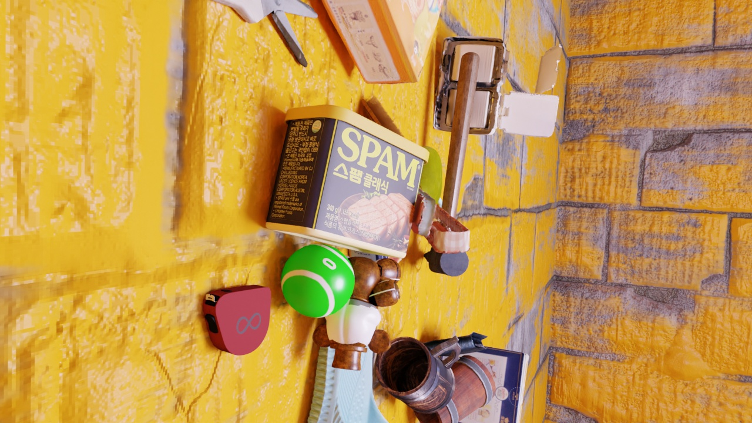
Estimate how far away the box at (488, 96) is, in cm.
81.9
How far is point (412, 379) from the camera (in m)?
0.674
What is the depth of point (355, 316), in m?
0.493
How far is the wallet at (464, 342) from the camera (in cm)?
86.4
